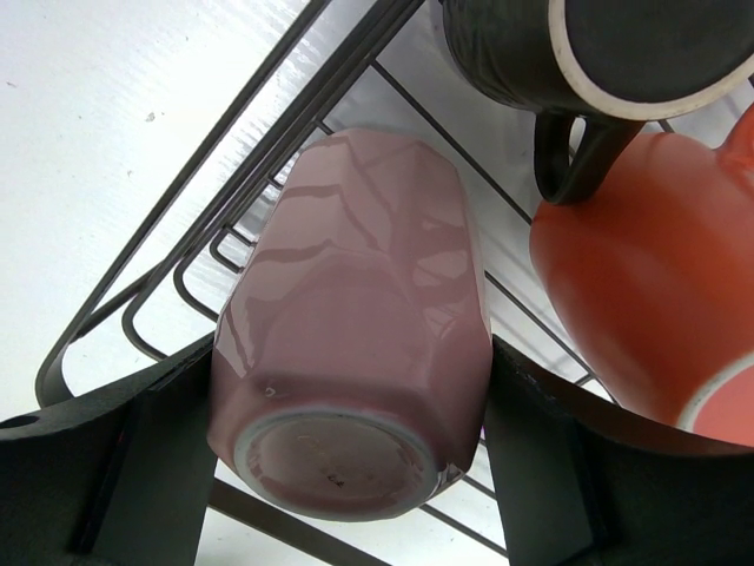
> Width across the pink faceted mug located at (x=351, y=359), please. Measure in m. Leave out the unit.
0.069
> Measure longest side of the pink faceted mug located at (x=351, y=359). Measure in m. Leave out the unit.
0.131
> Range to the pink faceted mug located at (x=351, y=359), in m? Leave out the unit.
0.097
